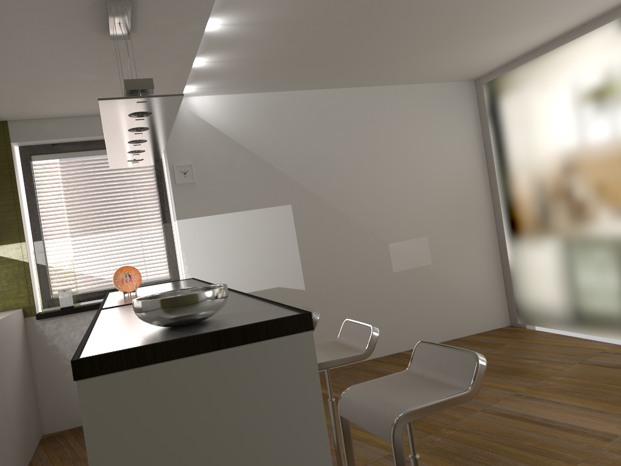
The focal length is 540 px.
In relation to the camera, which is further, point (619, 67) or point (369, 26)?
point (619, 67)

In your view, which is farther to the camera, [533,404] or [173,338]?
[533,404]

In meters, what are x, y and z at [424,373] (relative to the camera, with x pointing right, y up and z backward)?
(0.45, -0.55, -2.12)

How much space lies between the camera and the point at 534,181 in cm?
531

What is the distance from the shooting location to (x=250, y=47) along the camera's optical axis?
3896 millimetres

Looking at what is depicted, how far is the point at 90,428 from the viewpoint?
139 centimetres

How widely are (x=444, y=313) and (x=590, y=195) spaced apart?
187 centimetres

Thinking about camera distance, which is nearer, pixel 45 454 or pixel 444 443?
pixel 444 443

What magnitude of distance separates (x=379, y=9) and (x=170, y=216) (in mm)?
2897

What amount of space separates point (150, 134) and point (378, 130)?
3.22 meters

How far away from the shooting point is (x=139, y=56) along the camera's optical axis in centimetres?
353

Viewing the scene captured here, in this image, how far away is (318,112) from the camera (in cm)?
535

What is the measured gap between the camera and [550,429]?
318 cm

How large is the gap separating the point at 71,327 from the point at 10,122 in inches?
71.6

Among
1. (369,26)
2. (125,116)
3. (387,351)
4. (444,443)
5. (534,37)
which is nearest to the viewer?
(125,116)

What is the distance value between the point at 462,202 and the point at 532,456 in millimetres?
3372

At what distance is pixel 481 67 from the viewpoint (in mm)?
5433

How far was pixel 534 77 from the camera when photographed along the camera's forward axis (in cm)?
511

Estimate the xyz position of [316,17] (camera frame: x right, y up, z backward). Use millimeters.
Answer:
(38, 1416, -3541)

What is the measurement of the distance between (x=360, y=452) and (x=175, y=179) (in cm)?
286

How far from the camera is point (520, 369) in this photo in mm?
4400

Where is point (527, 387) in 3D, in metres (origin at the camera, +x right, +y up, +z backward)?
(1.60, -1.13, -3.95)

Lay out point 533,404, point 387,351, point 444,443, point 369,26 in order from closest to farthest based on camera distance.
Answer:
point 444,443, point 533,404, point 369,26, point 387,351
